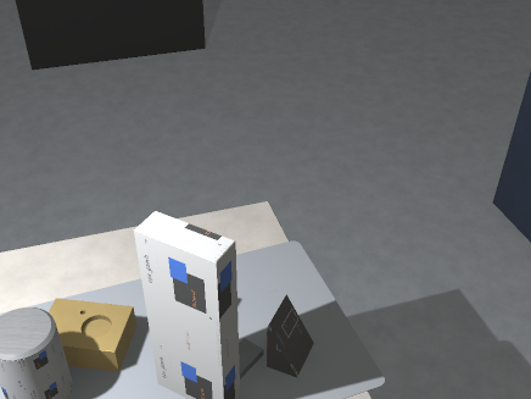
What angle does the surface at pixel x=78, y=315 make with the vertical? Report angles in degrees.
86
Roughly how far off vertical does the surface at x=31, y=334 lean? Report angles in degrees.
90
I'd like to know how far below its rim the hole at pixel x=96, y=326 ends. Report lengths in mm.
8
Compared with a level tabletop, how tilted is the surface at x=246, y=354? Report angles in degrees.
1
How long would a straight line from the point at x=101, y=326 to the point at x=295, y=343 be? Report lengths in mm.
241
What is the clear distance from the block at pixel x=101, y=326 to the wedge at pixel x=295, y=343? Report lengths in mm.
176
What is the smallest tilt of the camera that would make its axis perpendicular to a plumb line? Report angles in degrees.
38
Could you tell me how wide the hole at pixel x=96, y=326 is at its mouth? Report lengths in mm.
37
